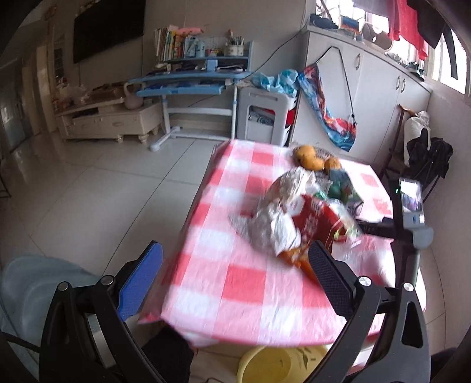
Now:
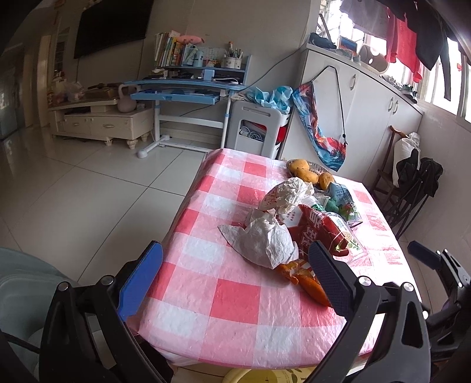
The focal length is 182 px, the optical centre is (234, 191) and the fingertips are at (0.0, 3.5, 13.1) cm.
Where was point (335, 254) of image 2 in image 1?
[334, 240]
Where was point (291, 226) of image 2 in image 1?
[294, 215]
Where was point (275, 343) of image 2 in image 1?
[278, 322]
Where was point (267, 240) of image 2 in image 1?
[271, 229]
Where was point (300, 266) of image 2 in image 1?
[302, 252]
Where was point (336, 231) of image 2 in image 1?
[335, 218]
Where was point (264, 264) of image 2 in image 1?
[269, 250]
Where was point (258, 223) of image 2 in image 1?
[263, 213]
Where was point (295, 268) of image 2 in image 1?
[297, 254]
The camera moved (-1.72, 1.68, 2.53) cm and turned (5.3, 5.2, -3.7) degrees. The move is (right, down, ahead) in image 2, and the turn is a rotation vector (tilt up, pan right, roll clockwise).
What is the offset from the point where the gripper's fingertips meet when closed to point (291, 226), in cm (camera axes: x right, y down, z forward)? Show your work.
Match in image 1: (294, 215)
Lens distortion: small
Without the rotation = (294, 215) rotated by (-5.3, -5.2, 3.7) degrees = (275, 235)
Shift in x = 275 − 291 = -16 px
Pixels from centre = 275 − 234 = 41 px
Depth = (focal length × move right − pixels from centre × move ahead) ÷ shift = (182 × (-1.72) − 41 × 2.53) ÷ (-16) = (-313.04 − 103.73) ÷ (-16) = -416.77 ÷ (-16) = 26.0 cm
Right of the camera ≈ 8.6 cm
Down from the camera ≈ 5.3 cm
From the fingertips = (right, down, depth) − fingertips = (8.6, 5.3, 26.0) − (0.0, 3.5, 13.1) = (8.6, 1.8, 12.9) cm
If I closed now, would that point be between the fingertips? no
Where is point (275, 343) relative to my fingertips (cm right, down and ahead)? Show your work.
Match in image 1: (278, 322)
Lens distortion: too large to triangulate
Estimated depth ≈ 14.7 cm
Right of the camera ≈ 4.6 cm
Down from the camera ≈ 17.1 cm
From the fingertips = (right, down, depth) − fingertips = (4.6, 17.1, 14.7) − (0.0, 3.5, 13.1) = (4.6, 13.6, 1.6) cm
If I closed now, would that point be between the fingertips? no
